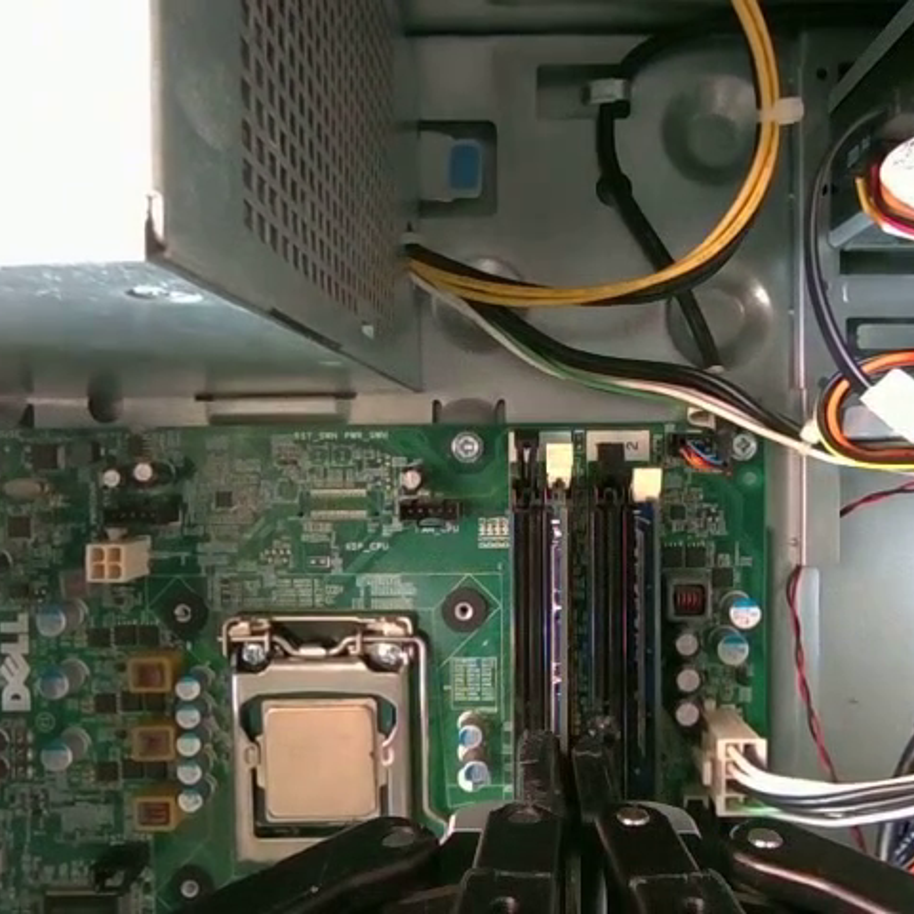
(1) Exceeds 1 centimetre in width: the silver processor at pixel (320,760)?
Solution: Yes.
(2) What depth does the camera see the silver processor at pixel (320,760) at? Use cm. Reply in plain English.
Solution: The silver processor at pixel (320,760) sits 19.5 centimetres from the camera.
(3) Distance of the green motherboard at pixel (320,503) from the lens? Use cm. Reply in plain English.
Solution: The green motherboard at pixel (320,503) sits 20.0 centimetres from the camera.
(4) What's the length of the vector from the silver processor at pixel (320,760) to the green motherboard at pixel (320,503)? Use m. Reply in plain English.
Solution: From the silver processor at pixel (320,760) to the green motherboard at pixel (320,503) it is 0.067 metres.
